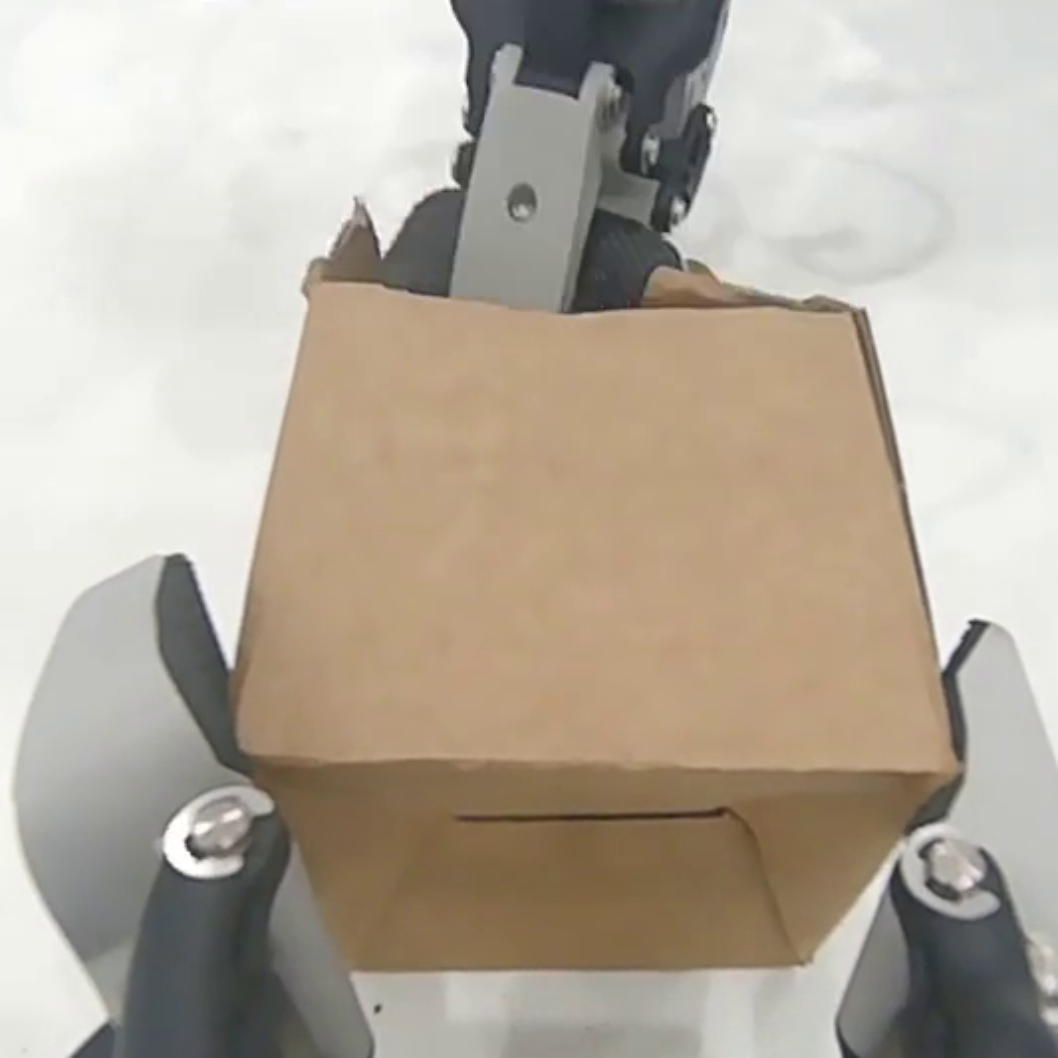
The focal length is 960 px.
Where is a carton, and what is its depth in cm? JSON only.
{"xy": [582, 558], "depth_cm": 11.0}
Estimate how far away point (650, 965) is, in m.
0.161
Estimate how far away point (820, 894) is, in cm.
12.8
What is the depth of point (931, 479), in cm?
23.7
